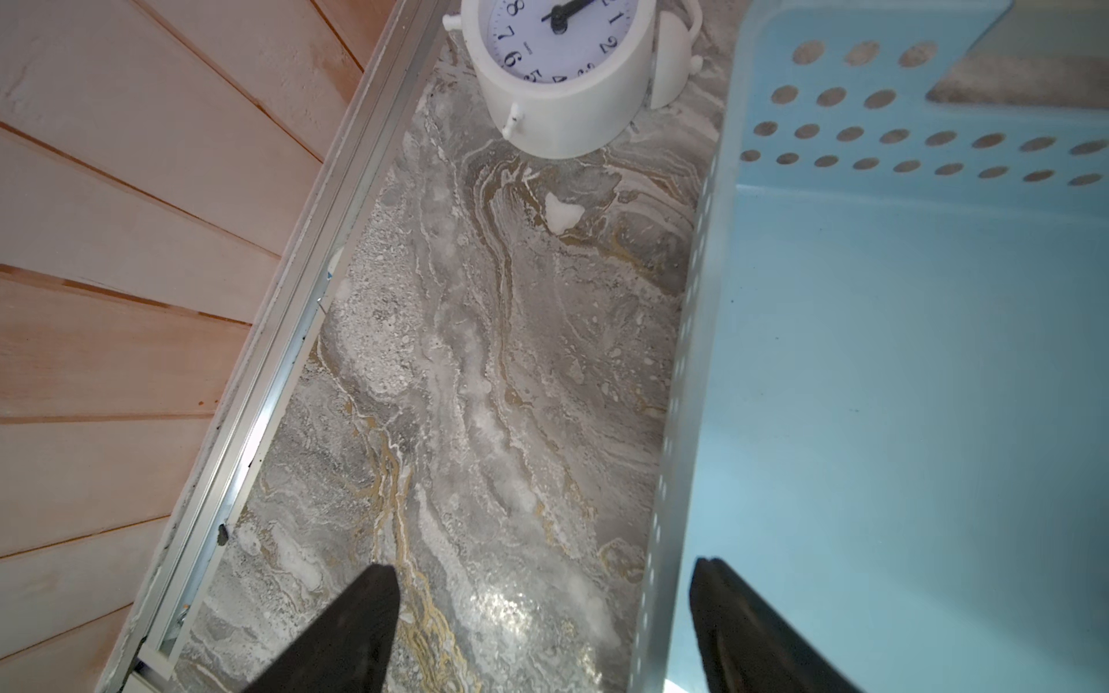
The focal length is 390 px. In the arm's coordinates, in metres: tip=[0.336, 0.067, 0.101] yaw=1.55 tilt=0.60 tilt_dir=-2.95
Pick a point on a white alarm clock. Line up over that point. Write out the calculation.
White alarm clock: pixel (560, 59)
Going straight down, the gripper lands at: (571, 490)
Error right in the picture ≈ -0.001 m
Error up in the picture ≈ 0.180 m
Picture right, in the arm's axes = (cos(yaw), sin(yaw)) = (cos(1.55), sin(1.55)) = (0.021, 1.000)
Picture up, in the arm's axes = (-sin(yaw), cos(yaw)) = (-1.000, 0.021)
Move = error right · picture right + error up · picture up = -0.001 · (0.021, 1.000) + 0.180 · (-1.000, 0.021) = (-0.180, 0.003) m
Target = tip + move = (0.336, 0.067) + (-0.180, 0.003) = (0.156, 0.070) m
Length of the move = √((-0.180)² + 0.003²) = 0.180 m
Lined up already (within 0.02 m)? 0.180 ≥ 0.02, so no
